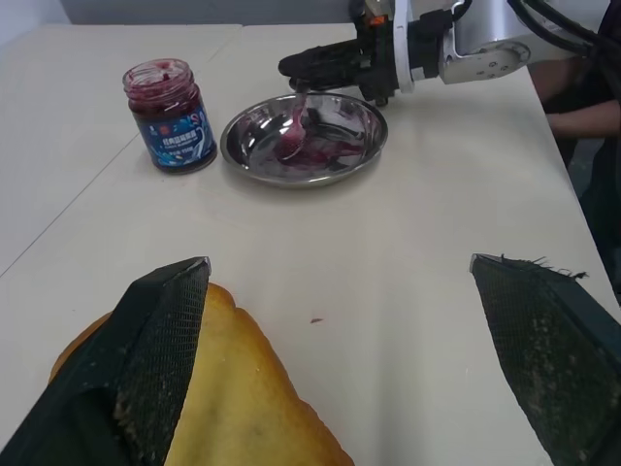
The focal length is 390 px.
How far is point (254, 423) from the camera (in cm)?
16.3
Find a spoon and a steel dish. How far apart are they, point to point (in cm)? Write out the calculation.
Spoon: at (296, 131), depth ~ 35.2 cm
Steel dish: at (243, 161), depth ~ 32.0 cm
Gap in the image plane ~ 5.5 cm
Depth gap = 35.2 - 32.0 = 3.2 cm
Straight-line distance = sqrt(gap in the image plane**2 + depth gap**2) = sqrt(5.5**2 + 3.2**2) = 6.4 cm
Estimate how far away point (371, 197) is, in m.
0.291
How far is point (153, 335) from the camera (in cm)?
6.7
